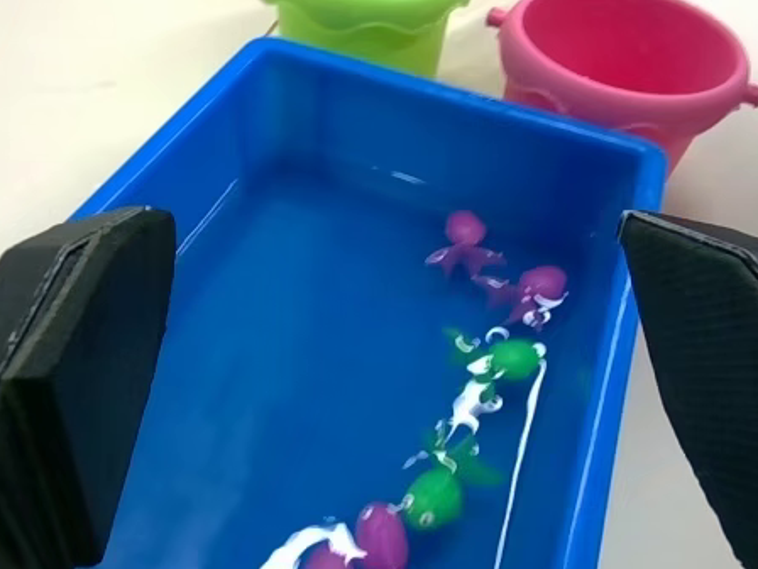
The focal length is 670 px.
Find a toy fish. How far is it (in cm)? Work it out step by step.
Location: (467, 231)
Edges: (447, 237), (497, 265)
Span in the image = sqrt((497 - 447)^2 + (265 - 237)^2) = 57 px
True span ≈ 2.7 cm
Distance = focal length * true span / span in the image = 670 * 2.7 / 57 = 31.7 cm
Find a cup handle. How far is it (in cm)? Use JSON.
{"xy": [757, 93], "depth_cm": 29.5}
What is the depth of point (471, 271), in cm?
30.4
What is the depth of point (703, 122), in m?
0.28
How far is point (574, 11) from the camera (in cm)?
34.7
